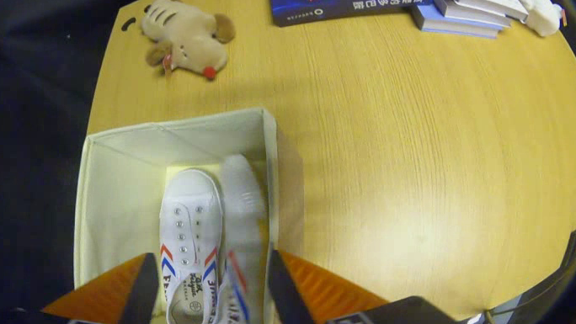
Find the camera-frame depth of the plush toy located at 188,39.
370 millimeters.
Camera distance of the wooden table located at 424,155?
328 millimeters.
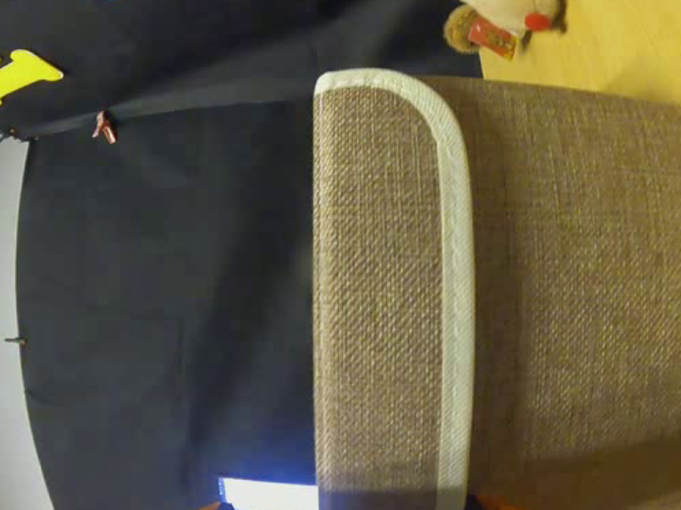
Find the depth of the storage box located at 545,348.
129 millimeters.
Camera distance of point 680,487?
119 millimeters.
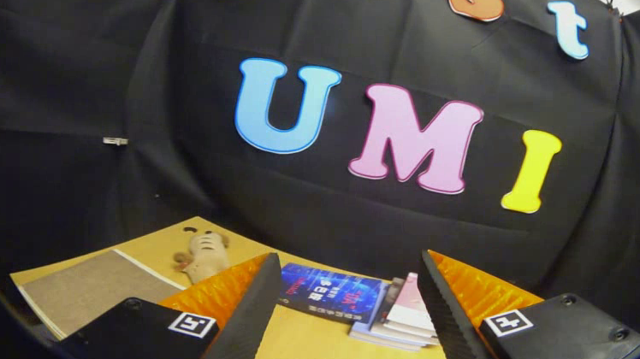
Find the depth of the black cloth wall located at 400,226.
840 millimeters.
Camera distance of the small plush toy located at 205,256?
651 millimeters.
